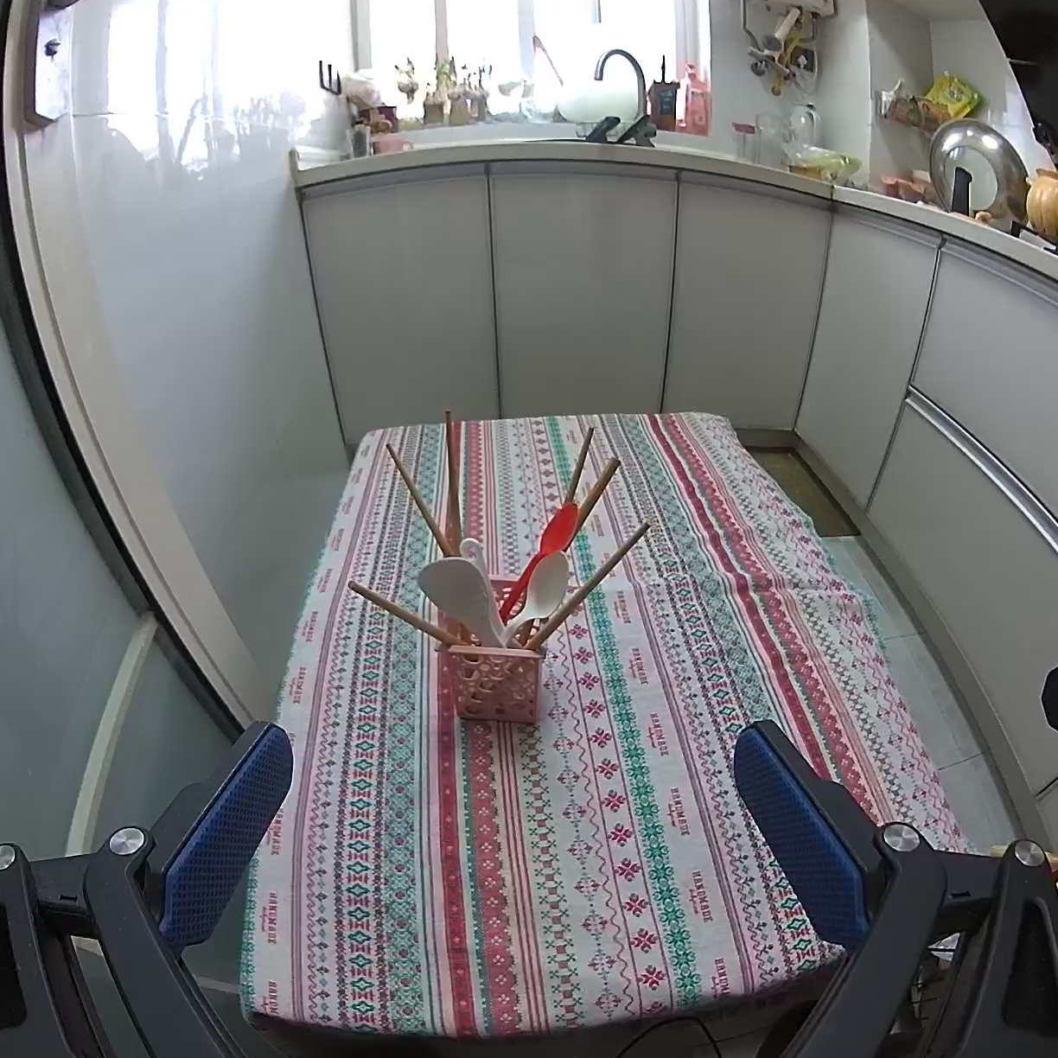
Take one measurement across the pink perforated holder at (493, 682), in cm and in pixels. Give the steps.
Actual span ≈ 7.1 cm
Edges: (443, 666), (539, 672)
Span in pixels = sqrt((539 - 443)^2 + (672 - 666)^2) = 96 px
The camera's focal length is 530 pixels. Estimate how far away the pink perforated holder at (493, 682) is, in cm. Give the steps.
Distance from the camera = focal length * actual span / span in pixels = 530 * 7.1 / 96 = 39.2 cm
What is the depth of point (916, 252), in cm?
66.5
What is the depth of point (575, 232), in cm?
96.3
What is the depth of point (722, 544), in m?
0.599
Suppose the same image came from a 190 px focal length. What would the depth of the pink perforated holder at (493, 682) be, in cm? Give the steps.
Distance from the camera = focal length * actual span / span in pixels = 190 * 7.1 / 96 = 14.1 cm
